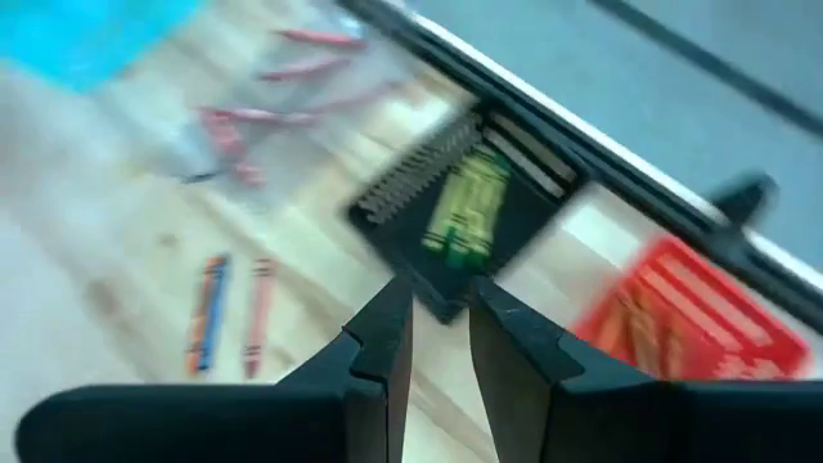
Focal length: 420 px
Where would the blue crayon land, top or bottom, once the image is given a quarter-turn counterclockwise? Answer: Bottom.
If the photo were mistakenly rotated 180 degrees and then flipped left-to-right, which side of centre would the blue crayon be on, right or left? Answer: Left.
